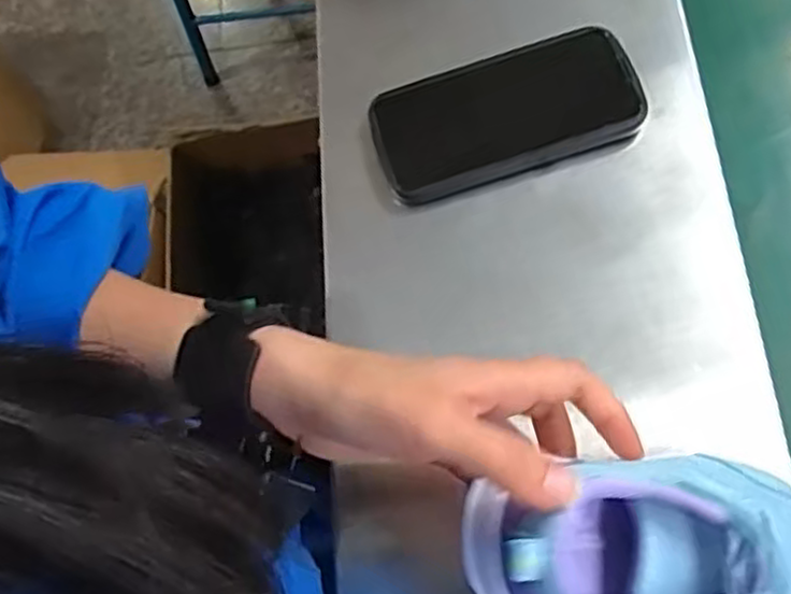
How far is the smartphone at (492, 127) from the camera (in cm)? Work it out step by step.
Opposite edges: (377, 158), (638, 76)
Physical size across the view ≈ 17.2 cm
Size in the image = √((638 − 377)² + (158 − 76)²) = 274 px
Focal length ≈ 770 px
Distance from the camera = focal length × physical size / size in the image = 770 × 17.2 / 274 = 48.3 cm
